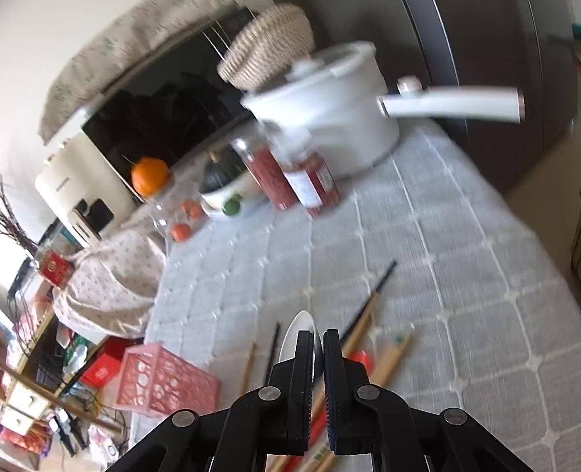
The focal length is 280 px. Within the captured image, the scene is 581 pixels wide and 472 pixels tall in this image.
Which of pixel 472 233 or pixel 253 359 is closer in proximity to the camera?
pixel 472 233

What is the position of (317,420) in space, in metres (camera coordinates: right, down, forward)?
(0.020, 0.161, 0.205)

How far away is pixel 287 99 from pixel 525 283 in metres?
0.356

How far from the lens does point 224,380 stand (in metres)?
0.298

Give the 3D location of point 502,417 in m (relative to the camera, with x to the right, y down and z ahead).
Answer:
(0.161, 0.136, 0.133)

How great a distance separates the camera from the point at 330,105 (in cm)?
35.0

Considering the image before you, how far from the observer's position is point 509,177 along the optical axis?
0.554m

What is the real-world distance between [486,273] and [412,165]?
0.711 feet

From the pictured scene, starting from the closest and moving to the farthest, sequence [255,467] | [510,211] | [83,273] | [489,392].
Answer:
[255,467], [489,392], [510,211], [83,273]

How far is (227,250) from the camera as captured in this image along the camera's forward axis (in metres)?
0.470

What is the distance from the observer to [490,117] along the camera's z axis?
0.268 m

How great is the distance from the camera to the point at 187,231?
1.874 ft

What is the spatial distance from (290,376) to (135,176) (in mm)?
530

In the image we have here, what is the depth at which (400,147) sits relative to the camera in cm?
42.7

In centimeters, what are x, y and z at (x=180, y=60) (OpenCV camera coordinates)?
(-24.1, -37.8, 47.8)

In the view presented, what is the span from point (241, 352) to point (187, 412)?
267 mm

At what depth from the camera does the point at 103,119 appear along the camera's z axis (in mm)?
470

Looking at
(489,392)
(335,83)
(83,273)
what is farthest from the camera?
(83,273)

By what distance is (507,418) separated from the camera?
130mm

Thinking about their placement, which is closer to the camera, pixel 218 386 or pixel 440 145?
pixel 218 386

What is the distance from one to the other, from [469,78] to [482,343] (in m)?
0.455

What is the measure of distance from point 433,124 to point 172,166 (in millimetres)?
558

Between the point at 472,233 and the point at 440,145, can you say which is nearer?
the point at 472,233
